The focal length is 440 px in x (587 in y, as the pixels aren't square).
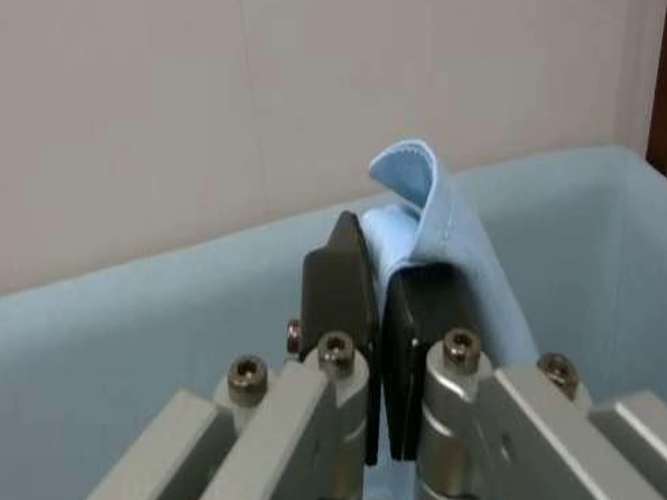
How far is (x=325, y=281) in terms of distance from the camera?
4.44 inches

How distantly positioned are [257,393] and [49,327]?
646mm

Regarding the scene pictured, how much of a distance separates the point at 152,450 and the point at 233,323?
0.602 meters

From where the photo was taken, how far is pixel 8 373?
23.25 inches

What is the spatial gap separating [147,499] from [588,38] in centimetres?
99.7

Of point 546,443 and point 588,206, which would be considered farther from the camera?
point 588,206

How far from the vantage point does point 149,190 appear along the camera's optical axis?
699 millimetres

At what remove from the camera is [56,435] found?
0.621 metres

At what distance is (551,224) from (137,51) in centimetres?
69.6

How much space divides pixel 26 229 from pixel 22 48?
20.2cm

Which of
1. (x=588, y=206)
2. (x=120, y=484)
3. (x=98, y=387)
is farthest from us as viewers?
(x=588, y=206)

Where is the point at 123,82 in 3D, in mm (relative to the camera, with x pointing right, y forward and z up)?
(-313, 646, 187)

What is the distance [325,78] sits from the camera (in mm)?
728

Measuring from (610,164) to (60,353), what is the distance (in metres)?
0.922

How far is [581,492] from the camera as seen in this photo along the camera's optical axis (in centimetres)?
6.2

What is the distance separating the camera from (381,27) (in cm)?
73.1

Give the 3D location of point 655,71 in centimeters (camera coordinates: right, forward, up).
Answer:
(63.4, 87.7, 26.4)

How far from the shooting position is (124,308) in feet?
2.043

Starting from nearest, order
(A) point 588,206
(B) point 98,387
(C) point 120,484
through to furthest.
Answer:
(C) point 120,484
(B) point 98,387
(A) point 588,206

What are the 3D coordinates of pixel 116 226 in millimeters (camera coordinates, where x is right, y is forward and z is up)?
(-349, 699, 28)

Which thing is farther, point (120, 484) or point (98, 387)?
point (98, 387)

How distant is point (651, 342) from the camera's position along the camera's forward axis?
74.6 cm
